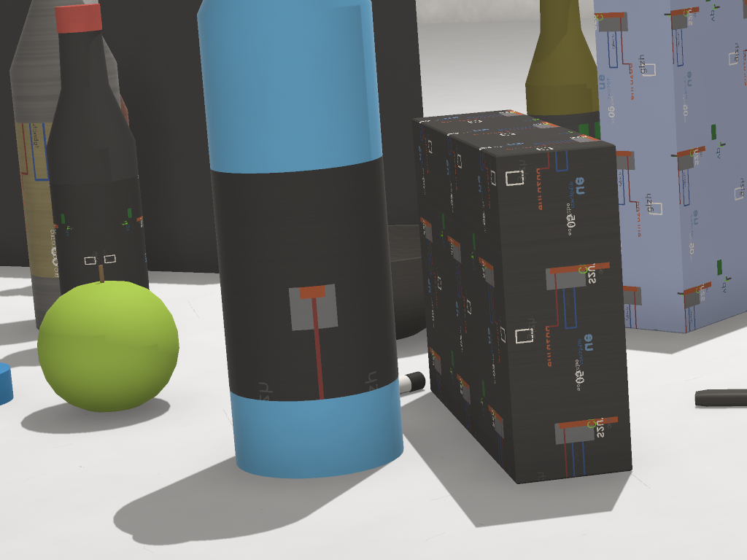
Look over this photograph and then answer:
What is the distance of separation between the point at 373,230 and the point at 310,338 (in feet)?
0.207

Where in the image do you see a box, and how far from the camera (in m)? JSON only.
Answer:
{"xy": [525, 291], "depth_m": 0.960}

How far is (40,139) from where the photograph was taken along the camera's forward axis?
141.4 centimetres

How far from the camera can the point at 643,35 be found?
49.75 inches

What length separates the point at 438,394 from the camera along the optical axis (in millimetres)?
1157

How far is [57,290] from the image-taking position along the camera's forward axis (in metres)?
1.433

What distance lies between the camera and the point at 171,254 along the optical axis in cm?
166.1

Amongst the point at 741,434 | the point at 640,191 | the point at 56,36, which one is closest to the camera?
the point at 741,434

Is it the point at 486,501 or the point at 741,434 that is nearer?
the point at 486,501

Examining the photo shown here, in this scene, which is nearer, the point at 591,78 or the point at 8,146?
the point at 591,78

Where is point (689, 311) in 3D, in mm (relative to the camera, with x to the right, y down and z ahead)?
(201, 20, 1284)

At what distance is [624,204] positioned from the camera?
1.297m

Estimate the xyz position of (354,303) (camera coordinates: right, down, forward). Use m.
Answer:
(-0.010, 0.012, 1.006)

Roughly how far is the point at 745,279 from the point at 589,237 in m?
0.399

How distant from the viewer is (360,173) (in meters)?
1.001

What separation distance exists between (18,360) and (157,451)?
11.60 inches

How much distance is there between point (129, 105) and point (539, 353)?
0.763 meters

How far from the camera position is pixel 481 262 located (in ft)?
3.292
